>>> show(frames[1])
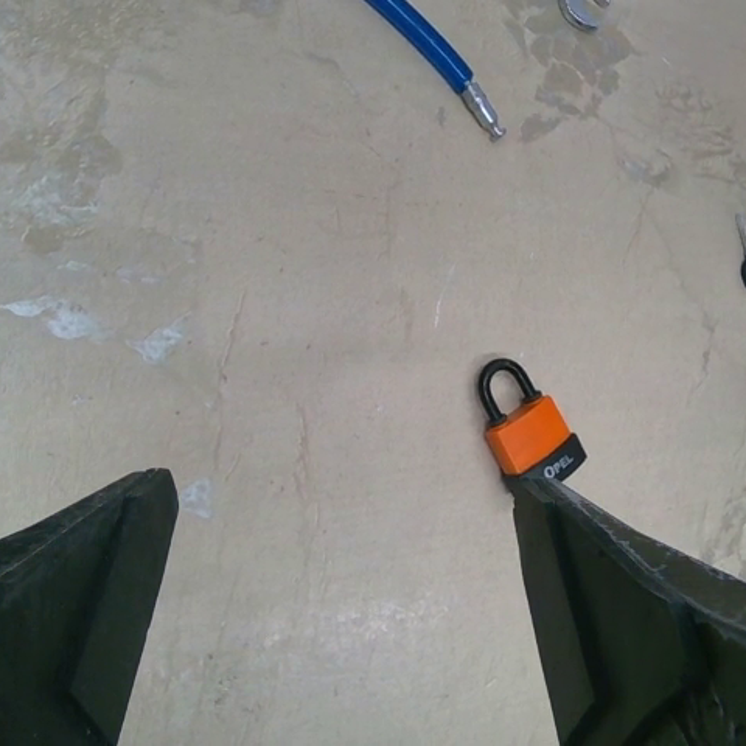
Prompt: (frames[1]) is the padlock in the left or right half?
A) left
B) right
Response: B

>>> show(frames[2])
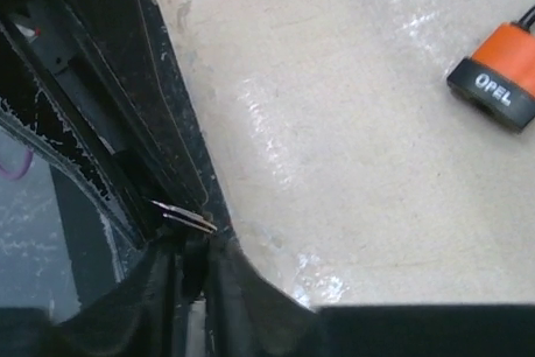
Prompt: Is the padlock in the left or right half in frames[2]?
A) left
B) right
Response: B

